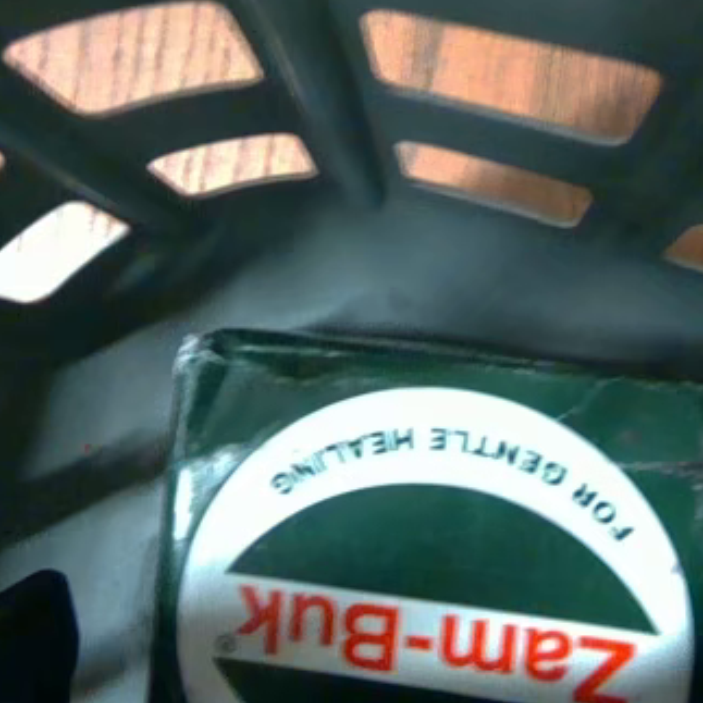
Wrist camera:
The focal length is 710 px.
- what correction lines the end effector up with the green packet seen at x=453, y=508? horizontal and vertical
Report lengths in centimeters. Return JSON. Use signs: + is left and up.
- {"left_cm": -1.0, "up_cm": 2.4}
